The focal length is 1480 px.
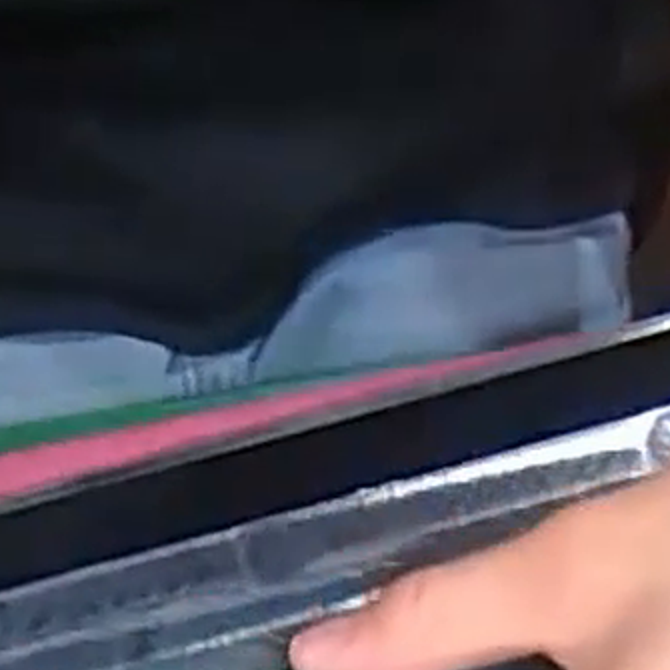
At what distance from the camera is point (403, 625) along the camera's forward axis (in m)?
0.25

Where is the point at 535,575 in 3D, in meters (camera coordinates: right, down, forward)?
(0.031, 0.038, 0.236)

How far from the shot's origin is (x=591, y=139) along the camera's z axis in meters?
0.52

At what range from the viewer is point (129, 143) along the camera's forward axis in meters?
0.44

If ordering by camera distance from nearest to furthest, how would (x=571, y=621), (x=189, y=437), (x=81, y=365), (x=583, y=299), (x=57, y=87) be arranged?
(x=571, y=621) → (x=189, y=437) → (x=57, y=87) → (x=81, y=365) → (x=583, y=299)

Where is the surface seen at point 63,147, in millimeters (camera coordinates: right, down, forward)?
(-81, -56, 437)

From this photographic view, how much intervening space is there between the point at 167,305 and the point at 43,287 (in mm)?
41

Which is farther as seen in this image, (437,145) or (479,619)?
(437,145)

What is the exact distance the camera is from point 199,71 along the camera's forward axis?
0.43m

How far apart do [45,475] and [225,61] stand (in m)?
0.18

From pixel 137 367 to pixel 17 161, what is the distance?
0.08m

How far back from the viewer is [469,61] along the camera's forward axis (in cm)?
45.1

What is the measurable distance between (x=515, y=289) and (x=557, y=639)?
27.2 cm

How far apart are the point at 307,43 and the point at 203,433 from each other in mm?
174

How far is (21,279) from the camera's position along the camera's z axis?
1.526ft

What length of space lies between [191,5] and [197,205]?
0.245 ft

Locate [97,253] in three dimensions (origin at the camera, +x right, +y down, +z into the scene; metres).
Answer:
(-0.075, -0.026, 0.464)

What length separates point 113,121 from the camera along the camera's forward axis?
434mm

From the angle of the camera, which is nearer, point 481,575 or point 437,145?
point 481,575

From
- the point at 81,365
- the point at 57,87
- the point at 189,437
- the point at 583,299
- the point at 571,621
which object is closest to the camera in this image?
the point at 571,621

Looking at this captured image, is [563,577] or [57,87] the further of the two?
[57,87]

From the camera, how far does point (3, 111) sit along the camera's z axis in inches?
16.57

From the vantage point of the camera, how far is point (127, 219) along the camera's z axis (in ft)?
1.51
